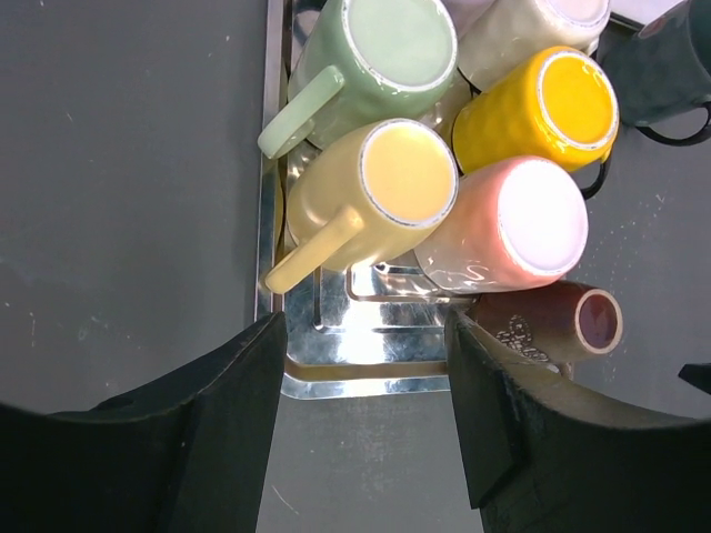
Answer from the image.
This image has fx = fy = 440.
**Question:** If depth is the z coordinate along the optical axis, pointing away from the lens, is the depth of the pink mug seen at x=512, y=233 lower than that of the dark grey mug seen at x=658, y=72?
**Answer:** yes

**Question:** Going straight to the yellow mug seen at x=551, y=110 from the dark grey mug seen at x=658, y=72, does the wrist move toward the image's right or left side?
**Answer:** left

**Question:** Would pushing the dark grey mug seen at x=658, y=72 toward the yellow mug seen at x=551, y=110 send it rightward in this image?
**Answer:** no

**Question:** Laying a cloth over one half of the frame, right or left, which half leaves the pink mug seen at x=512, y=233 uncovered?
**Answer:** left

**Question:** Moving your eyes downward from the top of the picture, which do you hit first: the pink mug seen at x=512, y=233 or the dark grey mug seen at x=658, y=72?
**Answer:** the dark grey mug

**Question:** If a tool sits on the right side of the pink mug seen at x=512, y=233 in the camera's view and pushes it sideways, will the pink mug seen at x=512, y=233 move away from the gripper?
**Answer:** no

